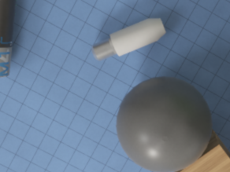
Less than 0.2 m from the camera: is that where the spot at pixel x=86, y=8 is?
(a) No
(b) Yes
(a) No
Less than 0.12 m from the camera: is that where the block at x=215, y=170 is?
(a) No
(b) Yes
(a) No
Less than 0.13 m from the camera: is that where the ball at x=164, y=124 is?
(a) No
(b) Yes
(a) No
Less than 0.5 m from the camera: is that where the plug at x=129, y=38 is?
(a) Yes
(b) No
(a) Yes
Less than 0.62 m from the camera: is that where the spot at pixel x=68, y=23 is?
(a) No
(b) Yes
(b) Yes
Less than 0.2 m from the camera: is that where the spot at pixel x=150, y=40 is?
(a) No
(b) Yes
(a) No
